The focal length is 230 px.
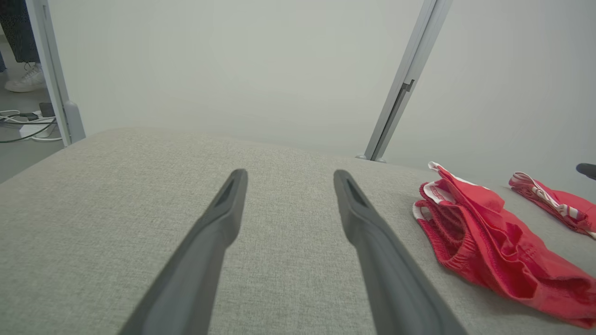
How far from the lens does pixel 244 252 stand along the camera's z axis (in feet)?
0.72

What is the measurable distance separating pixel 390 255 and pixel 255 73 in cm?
67.8

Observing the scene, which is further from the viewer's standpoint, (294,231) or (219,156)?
(219,156)

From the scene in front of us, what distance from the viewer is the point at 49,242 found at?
7.57 inches

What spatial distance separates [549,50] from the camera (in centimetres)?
60.6

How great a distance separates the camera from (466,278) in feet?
0.74

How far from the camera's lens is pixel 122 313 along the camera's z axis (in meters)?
0.16

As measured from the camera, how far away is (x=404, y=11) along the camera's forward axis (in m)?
0.58

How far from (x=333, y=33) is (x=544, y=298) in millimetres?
638

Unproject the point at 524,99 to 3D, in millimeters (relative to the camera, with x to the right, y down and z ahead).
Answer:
(701, -181, 676)

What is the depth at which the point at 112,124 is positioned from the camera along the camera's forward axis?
75.6 cm

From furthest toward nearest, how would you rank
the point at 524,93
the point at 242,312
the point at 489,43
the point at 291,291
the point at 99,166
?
the point at 524,93, the point at 489,43, the point at 99,166, the point at 291,291, the point at 242,312

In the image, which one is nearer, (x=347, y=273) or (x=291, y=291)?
(x=291, y=291)

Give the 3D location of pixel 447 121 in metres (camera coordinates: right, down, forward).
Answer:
(0.478, -0.119, 0.720)

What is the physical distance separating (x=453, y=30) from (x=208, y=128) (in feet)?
2.52

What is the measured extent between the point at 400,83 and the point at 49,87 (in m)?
1.13

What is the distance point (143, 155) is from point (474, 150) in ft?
3.08

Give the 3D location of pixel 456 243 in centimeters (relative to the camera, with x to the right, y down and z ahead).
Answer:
(17.2, 9.3, 24.2)

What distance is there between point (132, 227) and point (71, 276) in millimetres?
59

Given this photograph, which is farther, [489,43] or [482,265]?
[489,43]

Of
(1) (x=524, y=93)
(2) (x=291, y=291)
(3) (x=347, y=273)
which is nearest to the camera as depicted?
(2) (x=291, y=291)

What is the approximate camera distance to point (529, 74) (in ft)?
2.10

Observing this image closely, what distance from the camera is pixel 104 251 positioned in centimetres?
19.5
